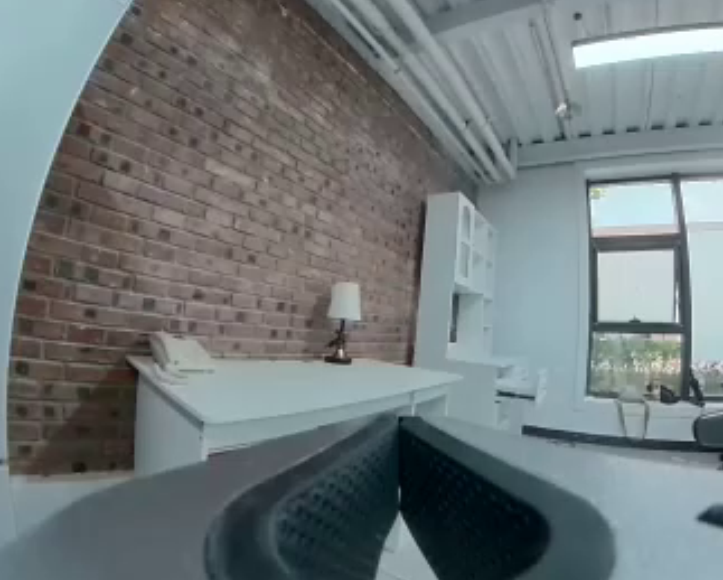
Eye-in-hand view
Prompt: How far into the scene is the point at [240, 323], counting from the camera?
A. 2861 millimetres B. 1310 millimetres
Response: B

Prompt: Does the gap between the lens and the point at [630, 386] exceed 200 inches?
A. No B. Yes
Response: A

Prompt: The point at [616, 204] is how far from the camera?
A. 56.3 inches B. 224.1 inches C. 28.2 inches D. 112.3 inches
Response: D

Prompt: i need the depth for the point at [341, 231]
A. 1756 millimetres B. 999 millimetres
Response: A

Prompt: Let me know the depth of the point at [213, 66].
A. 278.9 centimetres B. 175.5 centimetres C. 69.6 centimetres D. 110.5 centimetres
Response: D

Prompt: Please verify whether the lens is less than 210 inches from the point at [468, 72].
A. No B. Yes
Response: B

